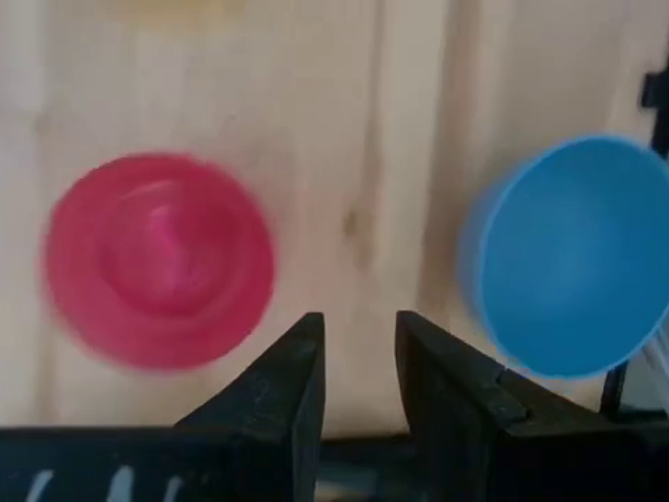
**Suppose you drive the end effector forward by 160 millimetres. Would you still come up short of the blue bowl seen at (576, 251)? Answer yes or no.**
yes

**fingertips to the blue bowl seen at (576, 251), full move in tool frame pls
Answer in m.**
right 0.188 metres; down 0.061 metres; forward 0.234 metres

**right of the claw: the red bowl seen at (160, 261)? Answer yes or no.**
no

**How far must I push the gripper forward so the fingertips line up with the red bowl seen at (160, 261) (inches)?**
6.5 inches

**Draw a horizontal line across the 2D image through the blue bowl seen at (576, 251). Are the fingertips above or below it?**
below

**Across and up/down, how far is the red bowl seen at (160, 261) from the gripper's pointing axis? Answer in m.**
left 0.110 metres; down 0.044 metres

